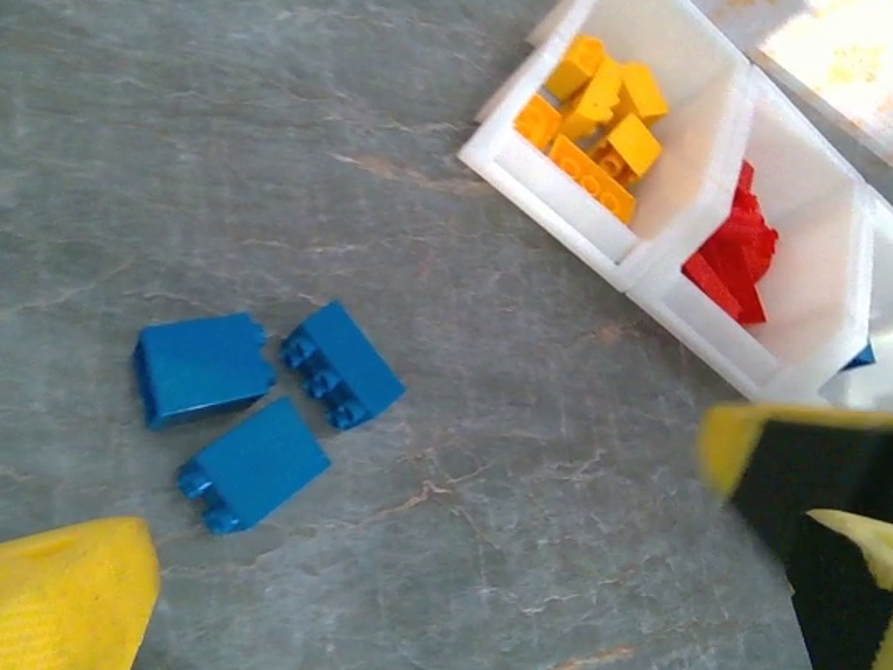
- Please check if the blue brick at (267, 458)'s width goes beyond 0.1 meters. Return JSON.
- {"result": false}
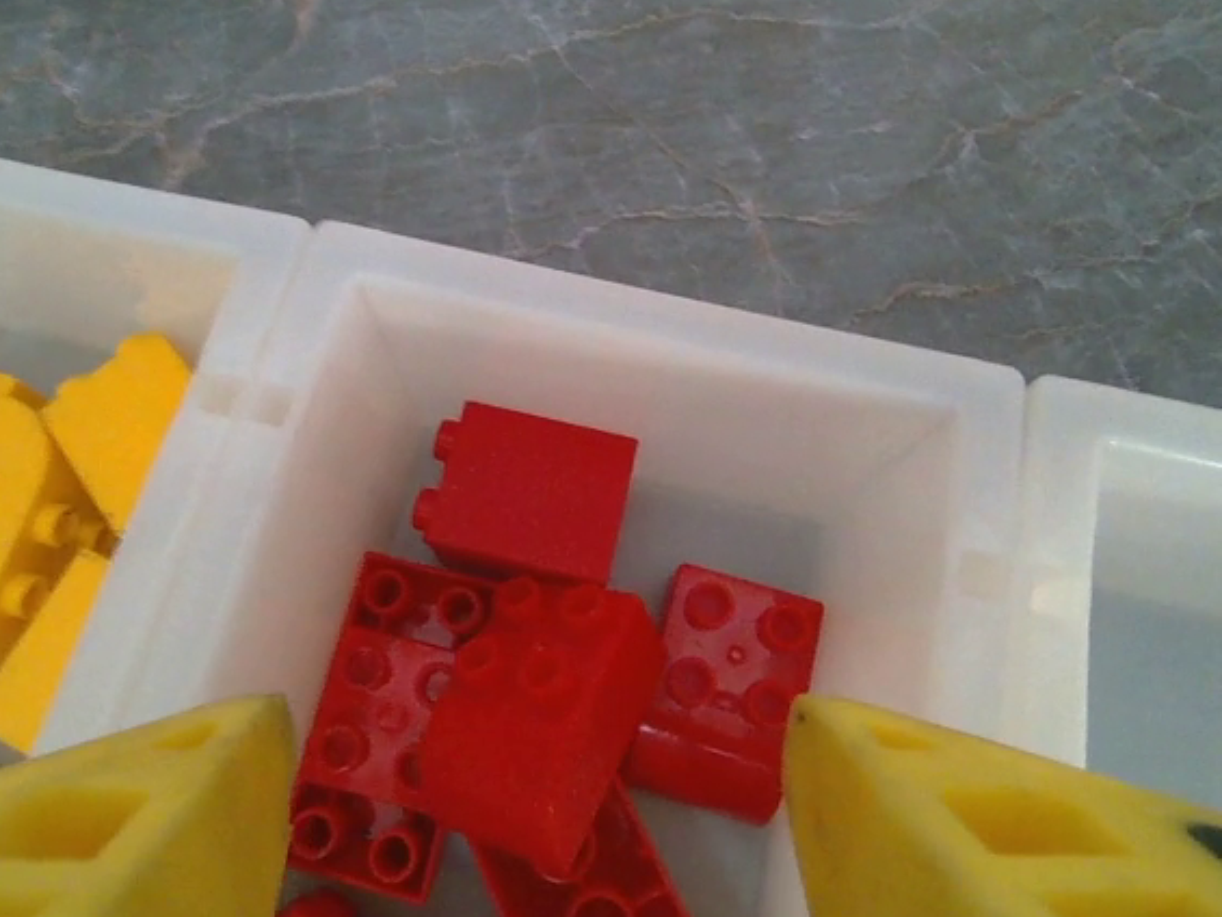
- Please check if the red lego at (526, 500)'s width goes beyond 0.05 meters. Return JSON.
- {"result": false}
